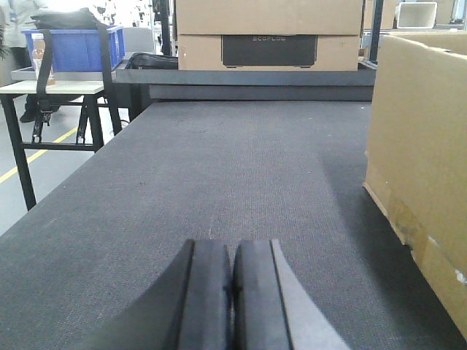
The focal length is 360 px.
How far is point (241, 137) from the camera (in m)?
0.732
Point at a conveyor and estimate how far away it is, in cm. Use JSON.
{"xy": [219, 182], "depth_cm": 53.4}
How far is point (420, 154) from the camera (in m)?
0.333
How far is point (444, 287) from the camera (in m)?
0.300
